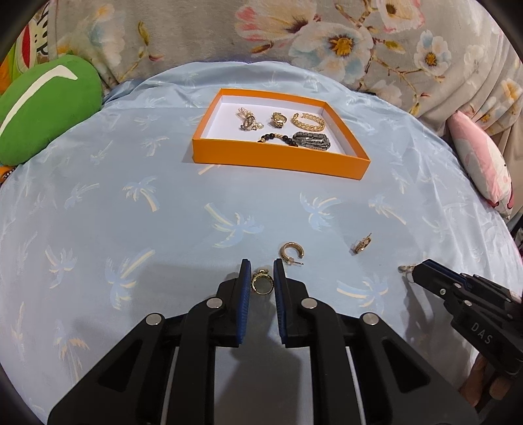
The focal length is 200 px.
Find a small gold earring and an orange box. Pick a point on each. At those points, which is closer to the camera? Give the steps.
Small gold earring: pixel (261, 283), depth ≈ 13.1 cm
Orange box: pixel (281, 160), depth ≈ 21.2 cm
Compare the depths: 13.1 < 21.2
Answer: small gold earring
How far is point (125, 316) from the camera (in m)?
0.097
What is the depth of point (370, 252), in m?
0.161
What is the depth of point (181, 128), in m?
0.262
